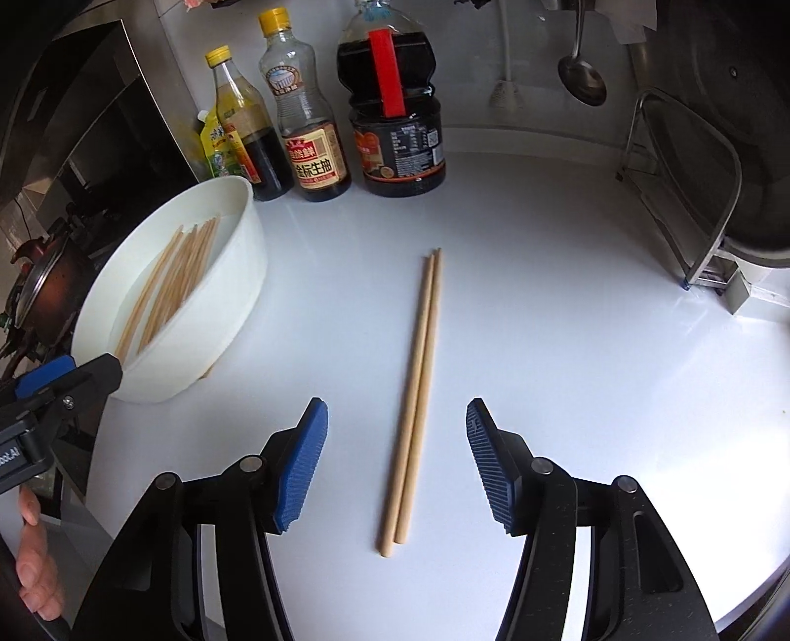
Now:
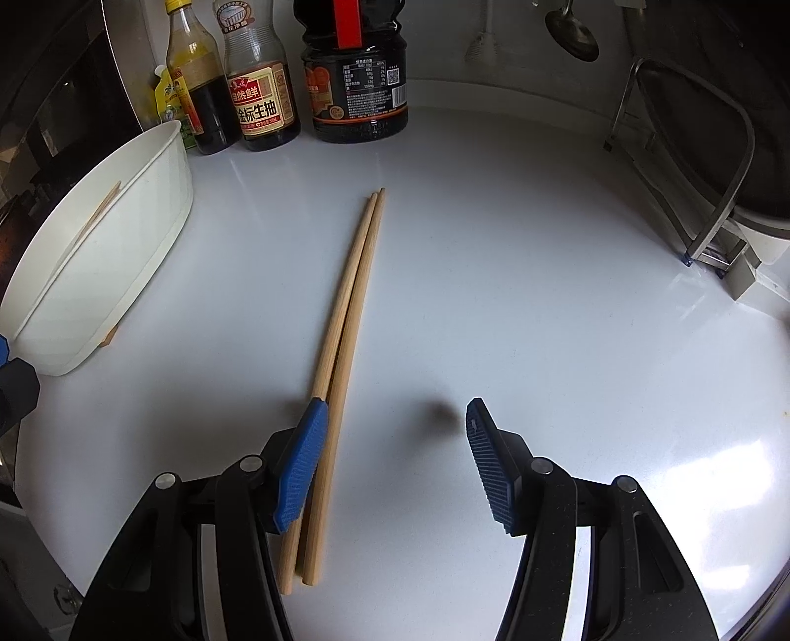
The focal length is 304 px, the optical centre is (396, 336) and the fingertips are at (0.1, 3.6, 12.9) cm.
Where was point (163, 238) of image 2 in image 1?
[251, 290]
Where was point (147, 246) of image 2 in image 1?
[242, 298]
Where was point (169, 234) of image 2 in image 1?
[255, 286]
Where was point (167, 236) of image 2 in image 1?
[254, 288]
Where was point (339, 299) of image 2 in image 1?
[417, 345]
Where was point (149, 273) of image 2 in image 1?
[242, 319]
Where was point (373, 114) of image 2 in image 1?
[418, 173]
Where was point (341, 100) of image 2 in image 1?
[390, 161]
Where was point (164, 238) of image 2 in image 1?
[252, 290]
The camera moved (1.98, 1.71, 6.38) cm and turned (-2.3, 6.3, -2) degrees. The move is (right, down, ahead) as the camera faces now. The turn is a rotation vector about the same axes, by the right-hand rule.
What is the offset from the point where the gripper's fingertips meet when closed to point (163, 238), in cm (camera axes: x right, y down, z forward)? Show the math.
In image 1: (251, 290)
Lens distortion: too large to triangulate
Depth ≈ 16.8 cm
Right of the camera ≈ -17.4 cm
Down from the camera ≈ -7.3 cm
From the fingertips = (right, down, depth) − fingertips = (-17.4, -7.3, 16.8) − (0.1, 3.6, 12.9) = (-17.5, -10.9, 3.9) cm
Between the fingers? no
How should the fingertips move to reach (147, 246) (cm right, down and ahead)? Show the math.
In image 1: (242, 298)
Lens distortion: too large to triangulate
Depth ≈ 15.3 cm
Right of the camera ≈ -17.5 cm
Down from the camera ≈ -6.3 cm
From the fingertips = (right, down, depth) − fingertips = (-17.5, -6.3, 15.3) − (0.1, 3.6, 12.9) = (-17.6, -9.9, 2.4) cm
Between the fingers? no
